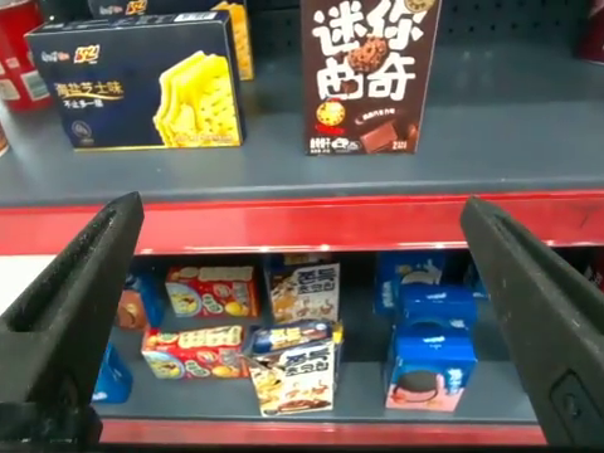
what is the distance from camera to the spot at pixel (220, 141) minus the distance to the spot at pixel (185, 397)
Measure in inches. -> -9.7 inches
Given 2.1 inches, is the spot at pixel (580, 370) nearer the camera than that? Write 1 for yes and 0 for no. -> 0
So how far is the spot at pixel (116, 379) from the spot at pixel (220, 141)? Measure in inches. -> 16.0 inches
